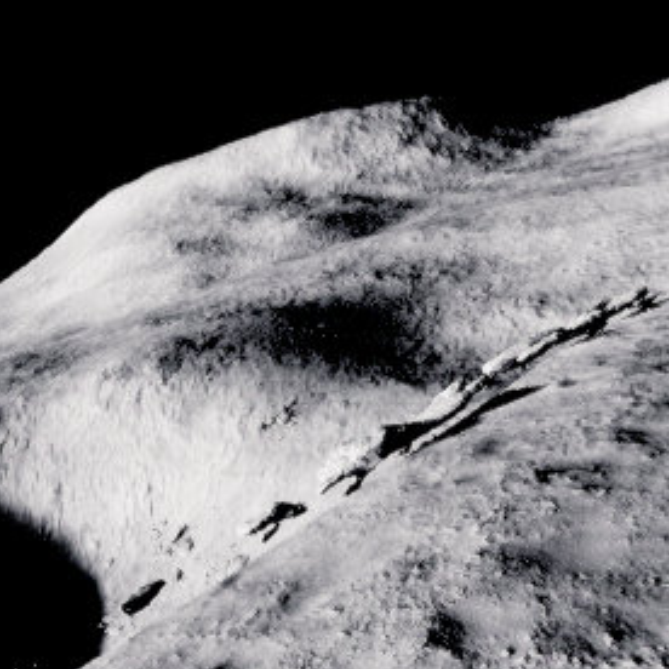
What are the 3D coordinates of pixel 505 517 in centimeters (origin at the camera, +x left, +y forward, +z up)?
(-167, 728, -182)

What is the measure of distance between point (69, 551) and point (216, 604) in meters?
64.0

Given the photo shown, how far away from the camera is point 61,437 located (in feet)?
250

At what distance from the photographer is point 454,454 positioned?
10814mm

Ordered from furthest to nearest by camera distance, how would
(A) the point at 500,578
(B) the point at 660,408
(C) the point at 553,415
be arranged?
(C) the point at 553,415 → (B) the point at 660,408 → (A) the point at 500,578

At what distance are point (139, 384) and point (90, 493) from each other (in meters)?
12.7

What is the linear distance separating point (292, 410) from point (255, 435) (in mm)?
3799

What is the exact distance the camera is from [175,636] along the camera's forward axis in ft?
24.4

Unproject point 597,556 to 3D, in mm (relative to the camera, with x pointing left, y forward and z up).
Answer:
(-2114, 5893, -1799)

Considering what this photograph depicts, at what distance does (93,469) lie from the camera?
7191cm

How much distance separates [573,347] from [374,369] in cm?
5648

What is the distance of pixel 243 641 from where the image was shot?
21.9 feet

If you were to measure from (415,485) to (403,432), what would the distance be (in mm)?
3351

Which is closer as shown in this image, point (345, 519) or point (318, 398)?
point (345, 519)

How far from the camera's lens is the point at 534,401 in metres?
12.4

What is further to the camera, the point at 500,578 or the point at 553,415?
the point at 553,415

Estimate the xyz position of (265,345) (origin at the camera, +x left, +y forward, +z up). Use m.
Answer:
(6.89, 80.72, -1.90)

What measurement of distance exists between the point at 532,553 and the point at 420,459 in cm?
512

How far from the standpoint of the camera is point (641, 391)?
33.6 feet

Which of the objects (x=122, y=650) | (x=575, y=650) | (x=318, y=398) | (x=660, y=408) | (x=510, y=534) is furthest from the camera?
(x=318, y=398)

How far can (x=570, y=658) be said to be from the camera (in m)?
4.63

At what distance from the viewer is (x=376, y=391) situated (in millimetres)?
66695
